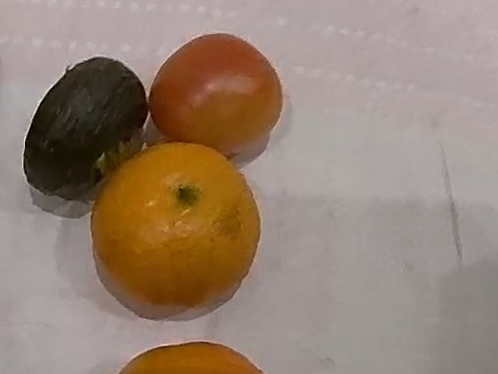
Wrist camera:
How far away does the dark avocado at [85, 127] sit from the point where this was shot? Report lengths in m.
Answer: Around 0.122 m
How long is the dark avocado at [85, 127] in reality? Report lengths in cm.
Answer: Around 3.6 cm
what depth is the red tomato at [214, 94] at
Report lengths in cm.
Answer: Around 13.2 cm
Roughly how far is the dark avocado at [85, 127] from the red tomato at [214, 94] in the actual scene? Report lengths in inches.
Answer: Around 1.2 in
